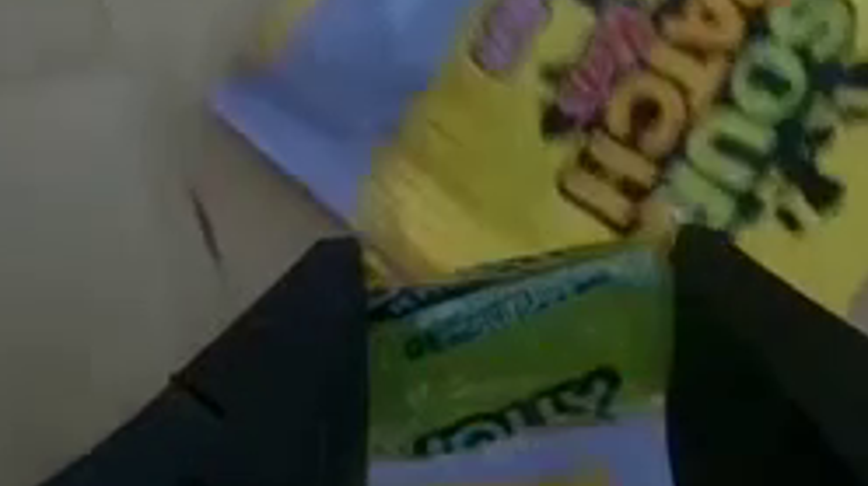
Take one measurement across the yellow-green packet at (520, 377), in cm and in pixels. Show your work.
Physical span ≈ 1.3 cm
Endpoints: (500, 282), (531, 429)
Span in pixels = √((531 - 500)² + (429 - 282)²) = 150 px
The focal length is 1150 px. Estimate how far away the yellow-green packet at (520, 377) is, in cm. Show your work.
Depth = focal length × physical span / span in pixels = 1150 × 1.3 / 150 = 10.0 cm
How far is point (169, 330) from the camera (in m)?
0.129
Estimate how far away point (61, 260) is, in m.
0.128
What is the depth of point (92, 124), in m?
0.129
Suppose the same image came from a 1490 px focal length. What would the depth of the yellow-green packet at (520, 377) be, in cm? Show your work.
Depth = focal length × physical span / span in pixels = 1490 × 1.3 / 150 = 12.9 cm
